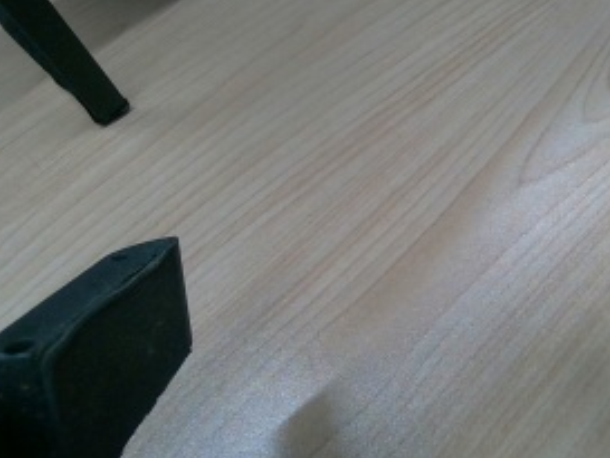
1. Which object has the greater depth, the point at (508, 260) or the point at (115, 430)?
The point at (508, 260), by depth.
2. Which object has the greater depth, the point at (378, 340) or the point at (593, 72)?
The point at (593, 72), by depth.
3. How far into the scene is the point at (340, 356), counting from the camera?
The depth is 151 mm.
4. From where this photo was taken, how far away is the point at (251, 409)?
Estimated at 150 mm.
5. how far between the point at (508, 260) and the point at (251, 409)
The distance is about 94 mm.
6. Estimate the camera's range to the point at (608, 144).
167 mm.
